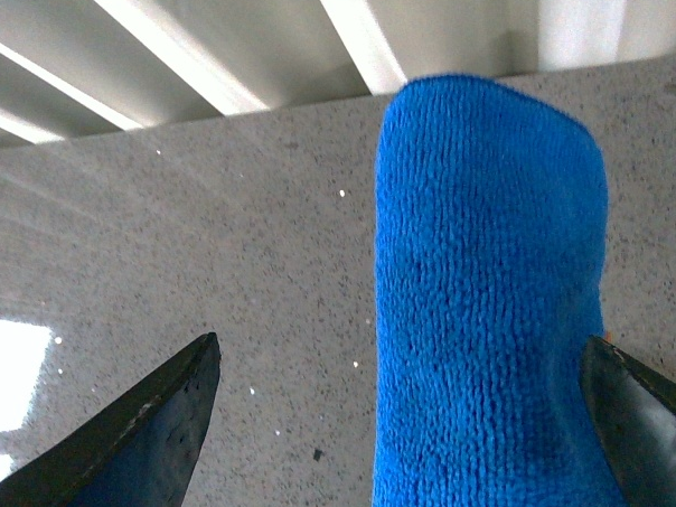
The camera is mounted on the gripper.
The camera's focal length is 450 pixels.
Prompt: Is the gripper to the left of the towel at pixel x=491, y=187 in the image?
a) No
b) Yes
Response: b)

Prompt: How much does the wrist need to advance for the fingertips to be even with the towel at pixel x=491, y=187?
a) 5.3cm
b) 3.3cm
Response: b)

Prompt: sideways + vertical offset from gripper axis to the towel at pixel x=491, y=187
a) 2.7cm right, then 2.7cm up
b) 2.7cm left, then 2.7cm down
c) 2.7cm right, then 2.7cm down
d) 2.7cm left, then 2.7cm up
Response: a)

